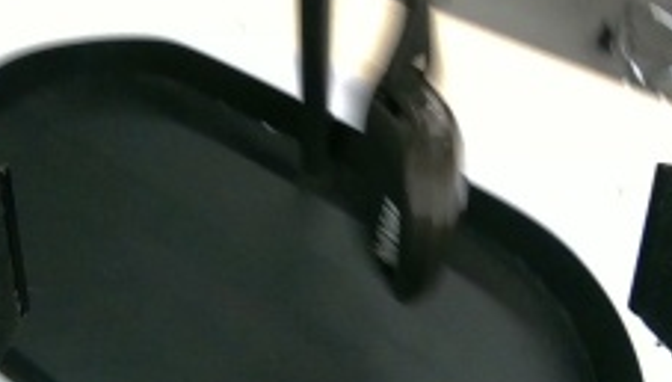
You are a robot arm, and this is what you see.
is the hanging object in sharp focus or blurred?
it's blurred, as if it or the camera is moving.
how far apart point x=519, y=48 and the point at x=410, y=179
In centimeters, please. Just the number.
20.7
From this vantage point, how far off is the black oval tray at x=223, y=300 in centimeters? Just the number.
25.1
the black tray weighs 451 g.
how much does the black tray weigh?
the black tray weighs 451 g.
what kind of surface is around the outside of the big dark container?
a plain white surface
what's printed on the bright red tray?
the tray isn't red, it's black, and no print can be made out on it.
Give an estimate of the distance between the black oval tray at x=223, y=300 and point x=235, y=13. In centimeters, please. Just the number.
16.6
